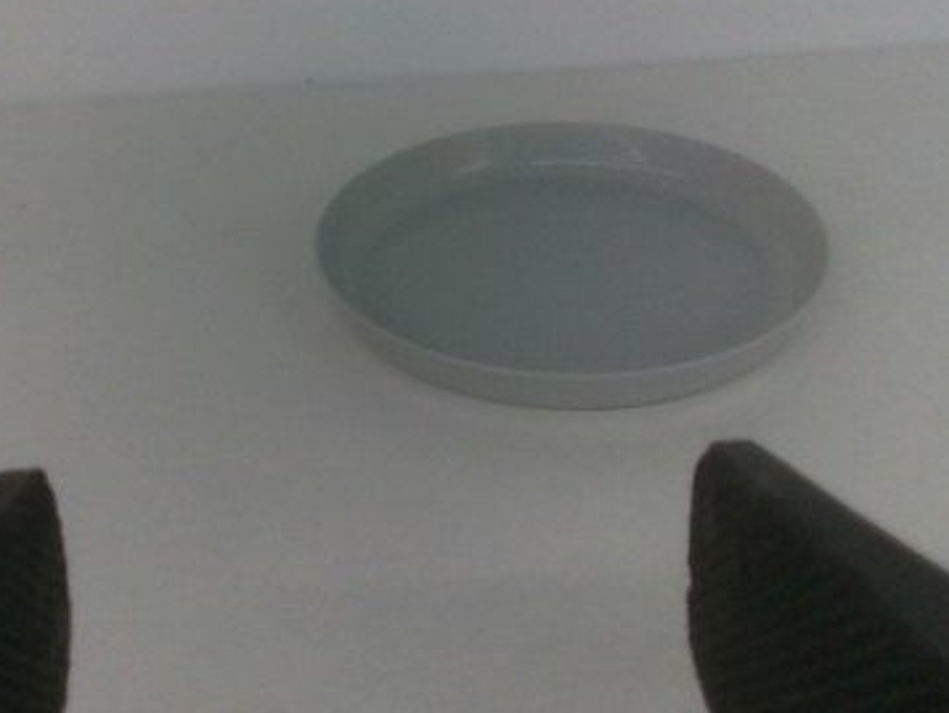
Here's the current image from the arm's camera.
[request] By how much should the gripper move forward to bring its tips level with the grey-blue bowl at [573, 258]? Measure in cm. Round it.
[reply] 33 cm
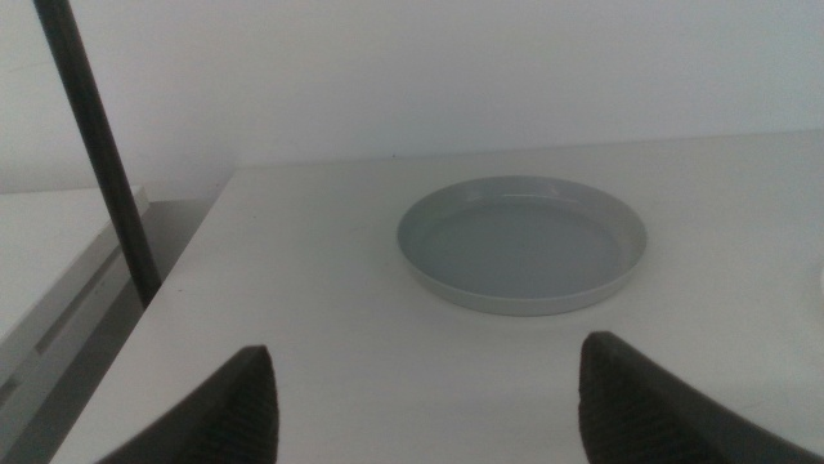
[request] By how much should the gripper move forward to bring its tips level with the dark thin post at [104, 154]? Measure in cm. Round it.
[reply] 29 cm
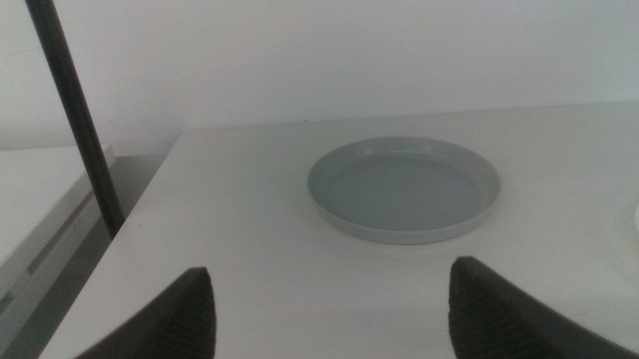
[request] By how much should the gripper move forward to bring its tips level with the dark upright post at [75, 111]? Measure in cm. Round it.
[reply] 29 cm
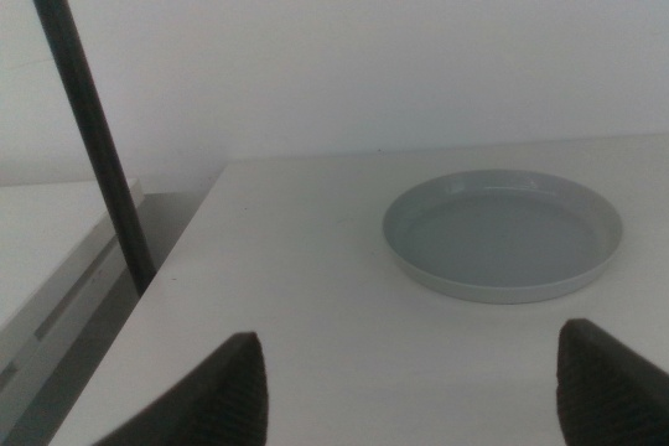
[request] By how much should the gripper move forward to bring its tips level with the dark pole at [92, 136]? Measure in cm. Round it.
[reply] 29 cm
